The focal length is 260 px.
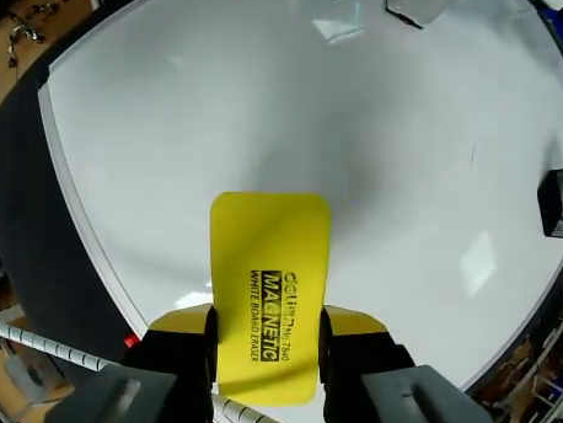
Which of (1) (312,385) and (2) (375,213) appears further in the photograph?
(2) (375,213)

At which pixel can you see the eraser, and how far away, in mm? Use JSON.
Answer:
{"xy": [268, 289], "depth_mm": 104}

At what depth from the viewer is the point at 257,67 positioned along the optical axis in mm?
182

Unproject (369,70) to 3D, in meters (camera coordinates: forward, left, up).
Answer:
(0.188, -0.076, 0.118)

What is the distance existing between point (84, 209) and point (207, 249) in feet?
0.385

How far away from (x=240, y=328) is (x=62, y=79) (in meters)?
0.285

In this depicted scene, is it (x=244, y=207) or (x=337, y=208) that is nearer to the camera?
(x=244, y=207)

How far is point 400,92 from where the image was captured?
0.625 feet

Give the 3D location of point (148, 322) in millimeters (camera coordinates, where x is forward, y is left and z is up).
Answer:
(182, 110, -95)

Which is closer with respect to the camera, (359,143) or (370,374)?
(370,374)

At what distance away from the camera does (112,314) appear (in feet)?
0.589

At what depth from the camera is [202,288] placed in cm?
18.4

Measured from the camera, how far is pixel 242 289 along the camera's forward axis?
0.103m

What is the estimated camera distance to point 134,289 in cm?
18.0

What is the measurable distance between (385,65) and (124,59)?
0.771 feet

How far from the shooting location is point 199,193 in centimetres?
18.2

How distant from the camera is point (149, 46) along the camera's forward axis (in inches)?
6.86

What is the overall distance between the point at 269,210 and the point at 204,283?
0.384 feet
